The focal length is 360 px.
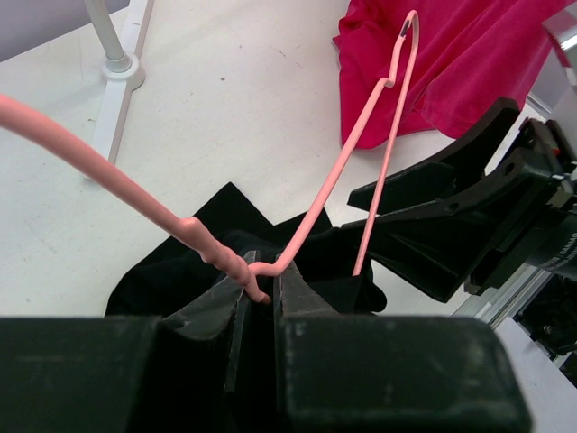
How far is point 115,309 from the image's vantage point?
0.42 m

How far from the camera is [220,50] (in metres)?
0.58

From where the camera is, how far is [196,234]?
84 mm

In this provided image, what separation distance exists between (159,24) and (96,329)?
67.7 cm

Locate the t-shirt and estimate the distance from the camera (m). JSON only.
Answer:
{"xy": [180, 262], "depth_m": 0.424}

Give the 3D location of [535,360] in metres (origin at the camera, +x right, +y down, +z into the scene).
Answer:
(0.326, 0.180, 0.448)

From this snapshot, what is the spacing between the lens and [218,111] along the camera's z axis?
0.54 m

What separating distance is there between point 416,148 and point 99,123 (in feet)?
1.53

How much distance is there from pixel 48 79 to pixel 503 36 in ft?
1.95

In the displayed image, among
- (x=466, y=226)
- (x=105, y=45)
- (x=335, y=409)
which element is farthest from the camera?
(x=105, y=45)

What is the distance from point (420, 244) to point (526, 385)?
36.2cm

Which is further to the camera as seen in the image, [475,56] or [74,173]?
[74,173]

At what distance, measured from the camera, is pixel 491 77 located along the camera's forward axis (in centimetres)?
29.7

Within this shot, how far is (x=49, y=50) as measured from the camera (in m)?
0.55

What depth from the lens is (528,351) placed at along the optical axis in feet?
1.48

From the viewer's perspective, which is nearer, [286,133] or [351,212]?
[351,212]

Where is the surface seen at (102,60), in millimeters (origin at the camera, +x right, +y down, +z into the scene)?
(-283, -251, 553)

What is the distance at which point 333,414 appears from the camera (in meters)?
0.03
